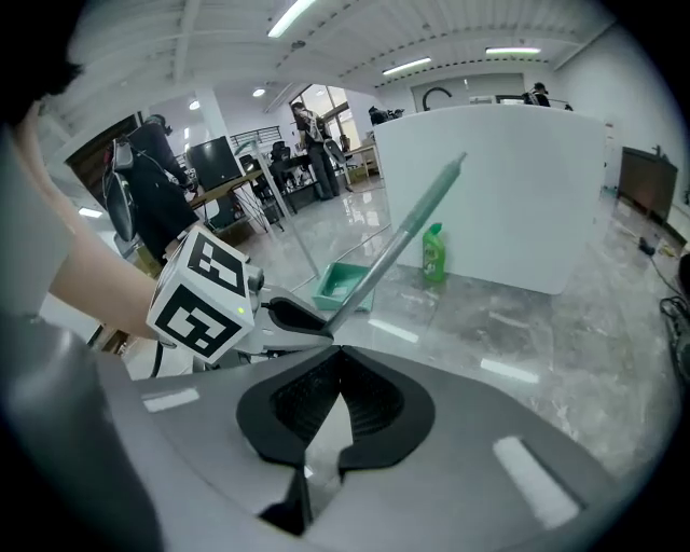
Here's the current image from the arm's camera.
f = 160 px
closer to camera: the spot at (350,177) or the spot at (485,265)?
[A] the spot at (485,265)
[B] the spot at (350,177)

A

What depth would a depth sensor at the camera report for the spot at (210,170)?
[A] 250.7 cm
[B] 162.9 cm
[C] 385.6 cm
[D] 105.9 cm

D

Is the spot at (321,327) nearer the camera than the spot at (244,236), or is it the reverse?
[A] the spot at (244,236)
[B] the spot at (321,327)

B

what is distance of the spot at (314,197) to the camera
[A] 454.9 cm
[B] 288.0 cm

B

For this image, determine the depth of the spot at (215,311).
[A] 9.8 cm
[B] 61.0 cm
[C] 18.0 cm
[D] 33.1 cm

A

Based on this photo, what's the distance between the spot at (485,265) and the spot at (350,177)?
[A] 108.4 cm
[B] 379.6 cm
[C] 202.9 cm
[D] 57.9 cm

B

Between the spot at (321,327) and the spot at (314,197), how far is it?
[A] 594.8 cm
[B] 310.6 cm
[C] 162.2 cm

B

